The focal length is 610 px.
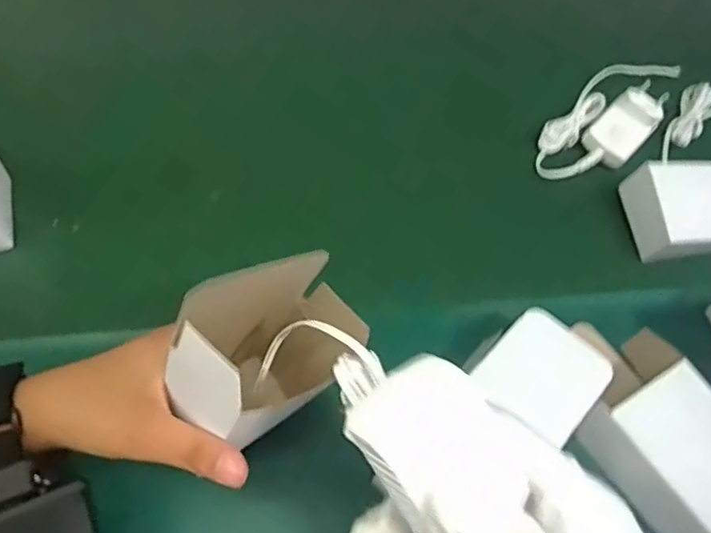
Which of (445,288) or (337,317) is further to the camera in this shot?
(445,288)

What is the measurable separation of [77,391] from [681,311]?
0.400m

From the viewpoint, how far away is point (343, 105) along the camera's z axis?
59.6 cm

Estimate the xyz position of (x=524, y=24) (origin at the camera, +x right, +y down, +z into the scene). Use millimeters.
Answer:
(165, -235, 574)

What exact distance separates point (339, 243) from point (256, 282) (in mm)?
241

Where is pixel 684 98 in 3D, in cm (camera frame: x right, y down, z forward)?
(30.4, -15.6, 55.1)

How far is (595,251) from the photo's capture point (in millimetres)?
518

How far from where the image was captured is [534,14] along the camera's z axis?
1.872 ft

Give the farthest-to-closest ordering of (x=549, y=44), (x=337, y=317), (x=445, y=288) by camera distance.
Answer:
(x=549, y=44)
(x=445, y=288)
(x=337, y=317)

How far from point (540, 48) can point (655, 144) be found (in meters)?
0.143

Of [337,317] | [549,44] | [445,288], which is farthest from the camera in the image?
[549,44]

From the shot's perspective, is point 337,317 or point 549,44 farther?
point 549,44

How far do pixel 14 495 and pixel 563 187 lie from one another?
1.511 feet

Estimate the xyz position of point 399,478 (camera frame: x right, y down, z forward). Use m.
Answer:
(0.013, 0.063, 0.192)

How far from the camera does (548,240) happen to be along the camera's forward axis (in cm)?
54.3

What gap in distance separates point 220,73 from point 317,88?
9.5 cm

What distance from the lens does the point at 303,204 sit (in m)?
0.483

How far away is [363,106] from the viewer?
0.597 m

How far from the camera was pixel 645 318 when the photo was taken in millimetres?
455

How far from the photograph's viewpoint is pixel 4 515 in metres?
0.272

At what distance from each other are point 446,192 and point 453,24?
168 millimetres

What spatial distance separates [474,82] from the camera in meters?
0.585
